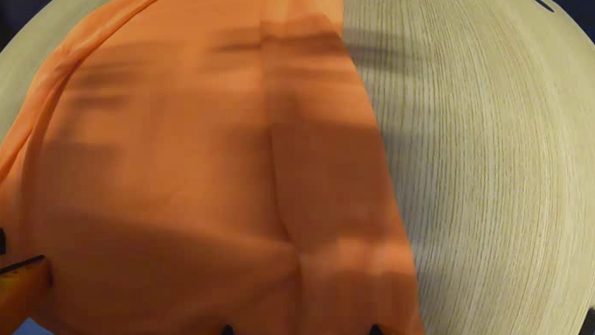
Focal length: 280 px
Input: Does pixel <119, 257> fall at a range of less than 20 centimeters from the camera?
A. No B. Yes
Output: B. Yes
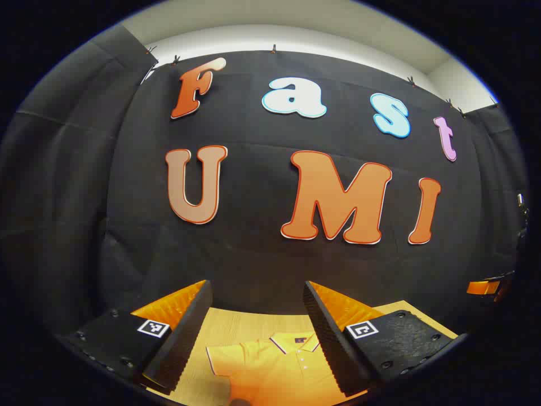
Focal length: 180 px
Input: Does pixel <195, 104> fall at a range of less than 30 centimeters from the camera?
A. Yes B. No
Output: B. No
